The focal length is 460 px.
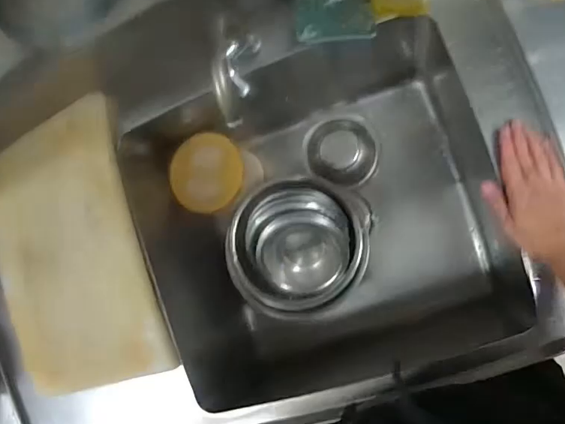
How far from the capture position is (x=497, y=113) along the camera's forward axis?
543mm

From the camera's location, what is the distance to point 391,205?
34.67 inches

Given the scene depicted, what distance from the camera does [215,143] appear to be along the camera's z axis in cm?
78.8

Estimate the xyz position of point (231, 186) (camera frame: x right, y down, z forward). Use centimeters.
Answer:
(-8.8, -4.5, 79.1)

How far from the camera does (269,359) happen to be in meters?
0.869

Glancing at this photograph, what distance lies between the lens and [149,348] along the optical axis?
0.648 m

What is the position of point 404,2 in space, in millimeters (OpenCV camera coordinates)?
(159, -283, 560)

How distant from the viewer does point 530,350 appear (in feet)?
1.661

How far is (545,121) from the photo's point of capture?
52.4 centimetres

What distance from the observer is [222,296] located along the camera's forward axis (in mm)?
898

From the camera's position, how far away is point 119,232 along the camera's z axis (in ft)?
2.176

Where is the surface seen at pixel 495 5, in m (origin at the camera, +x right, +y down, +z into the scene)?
(0.288, -0.289, 0.541)
